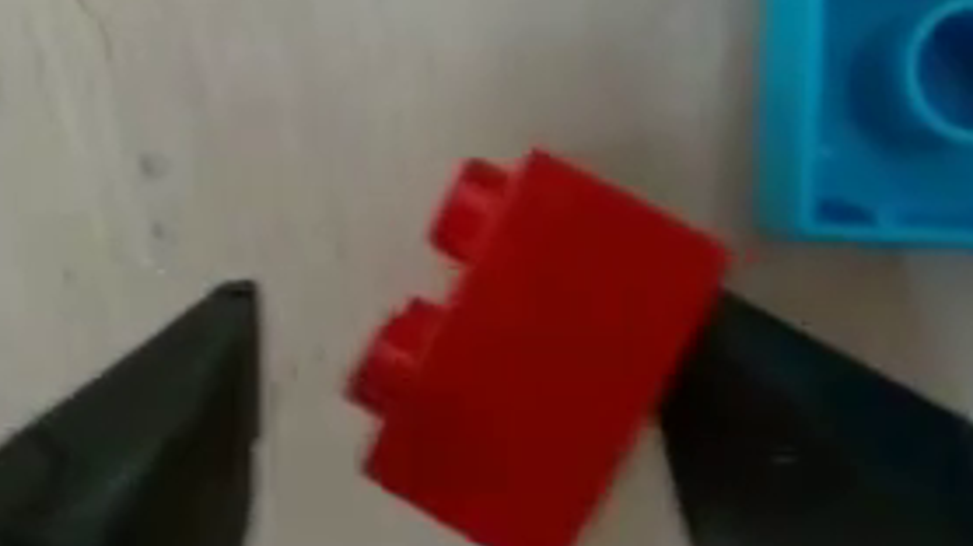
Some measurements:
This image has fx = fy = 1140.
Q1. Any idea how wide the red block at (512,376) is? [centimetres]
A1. About 1.8 centimetres

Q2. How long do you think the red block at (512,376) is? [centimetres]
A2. About 3.0 centimetres

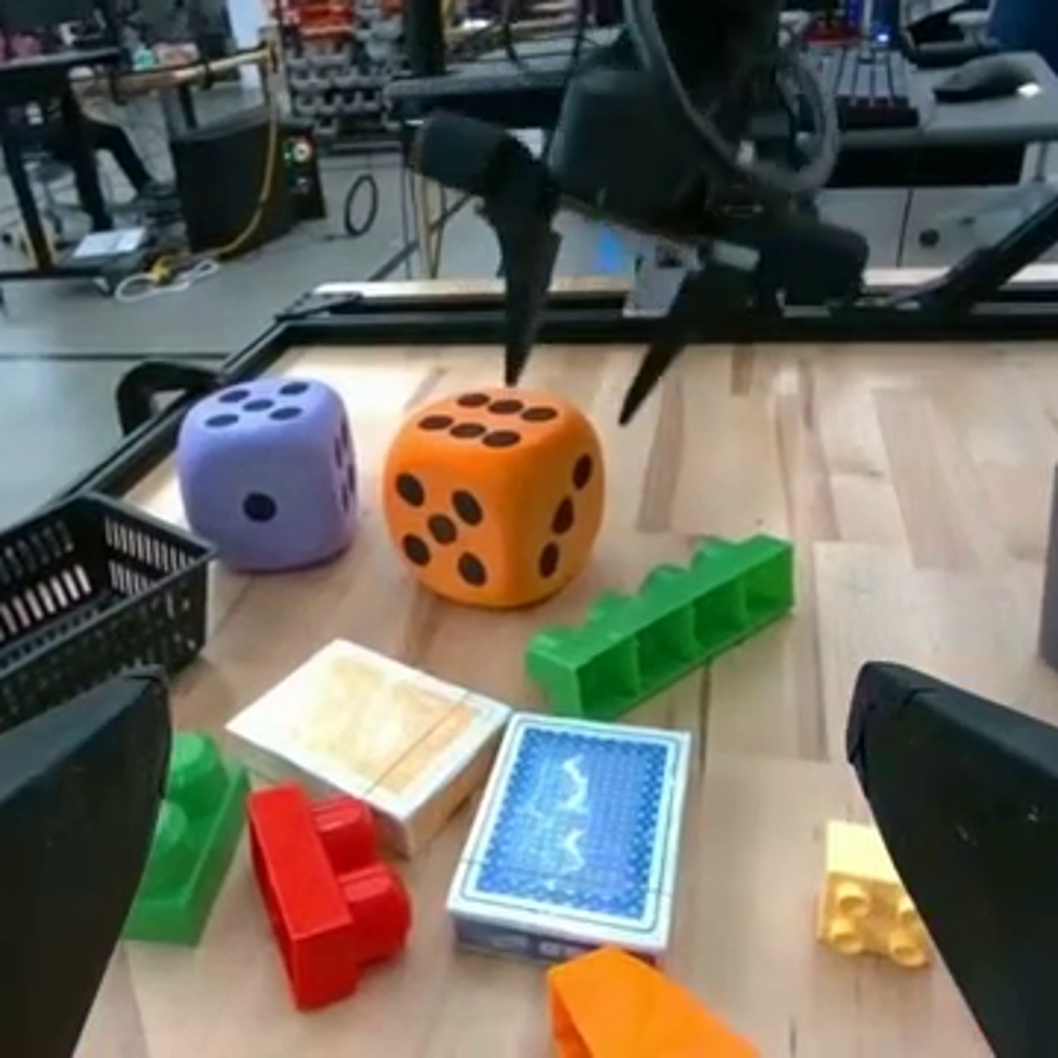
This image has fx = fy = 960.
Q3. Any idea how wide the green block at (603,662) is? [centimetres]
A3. About 3.8 centimetres

